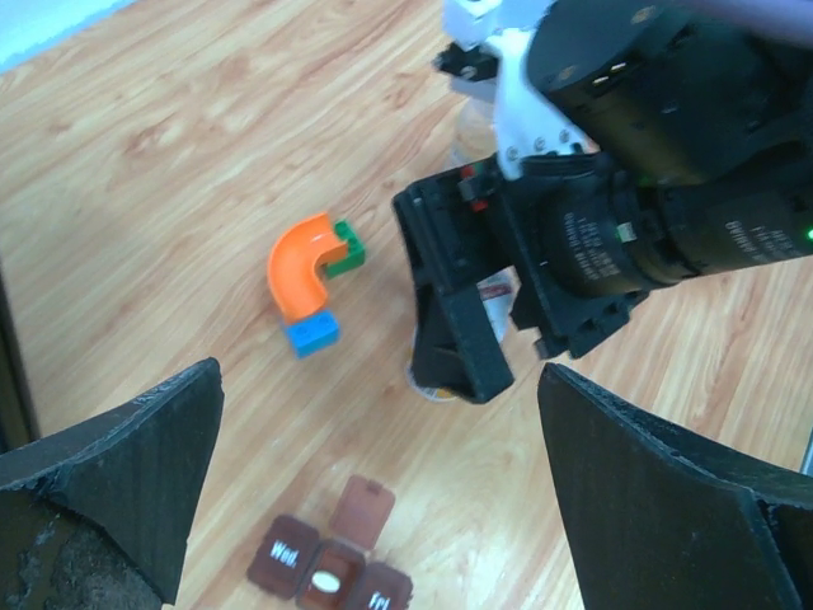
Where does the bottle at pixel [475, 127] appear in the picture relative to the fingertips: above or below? Above.
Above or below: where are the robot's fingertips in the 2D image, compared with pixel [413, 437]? Above.
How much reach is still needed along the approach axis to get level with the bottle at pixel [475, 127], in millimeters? 286 mm.
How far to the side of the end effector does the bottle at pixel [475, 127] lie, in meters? Right: 0.068 m.
